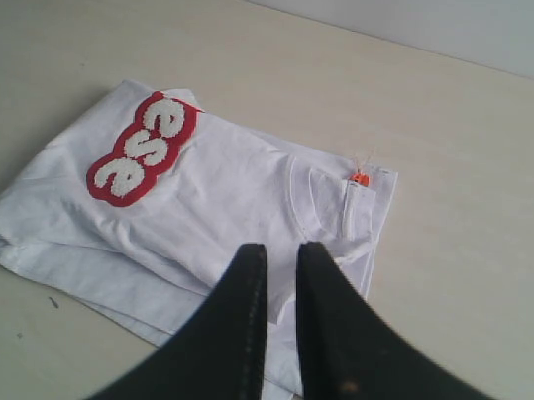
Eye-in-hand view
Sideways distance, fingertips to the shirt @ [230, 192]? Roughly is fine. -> Left 4 centimetres
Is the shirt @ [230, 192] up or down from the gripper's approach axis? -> Down
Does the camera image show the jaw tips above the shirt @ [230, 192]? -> No
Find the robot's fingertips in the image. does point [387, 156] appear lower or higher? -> Higher
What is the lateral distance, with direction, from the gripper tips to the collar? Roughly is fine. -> Right 4 centimetres
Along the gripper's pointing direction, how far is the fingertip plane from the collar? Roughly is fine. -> 29 centimetres
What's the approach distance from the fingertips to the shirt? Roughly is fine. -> 30 centimetres
